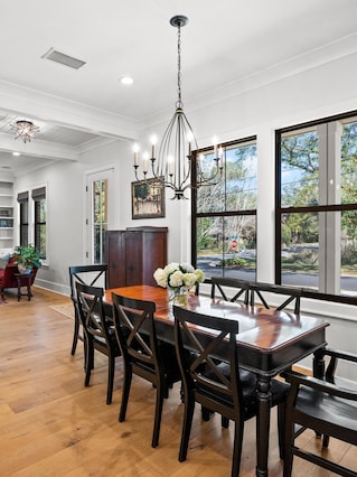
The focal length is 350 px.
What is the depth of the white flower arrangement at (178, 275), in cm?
260.9
